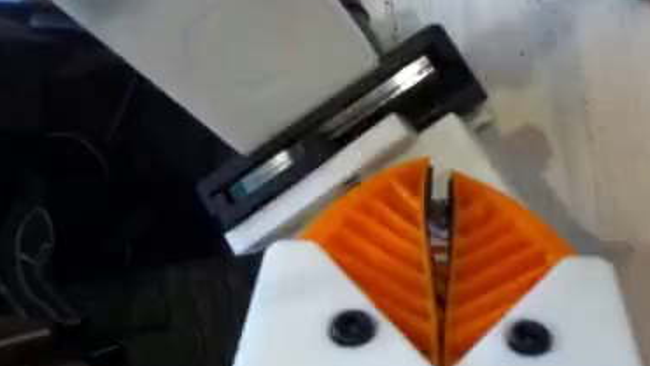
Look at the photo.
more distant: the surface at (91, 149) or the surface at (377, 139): The surface at (91, 149)
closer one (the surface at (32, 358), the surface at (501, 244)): The surface at (501, 244)
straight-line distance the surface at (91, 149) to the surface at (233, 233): 5 ft
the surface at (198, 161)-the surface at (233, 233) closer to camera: The surface at (233, 233)
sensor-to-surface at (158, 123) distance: 5 ft
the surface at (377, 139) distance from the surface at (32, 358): 5 ft
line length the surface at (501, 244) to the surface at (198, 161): 5 ft
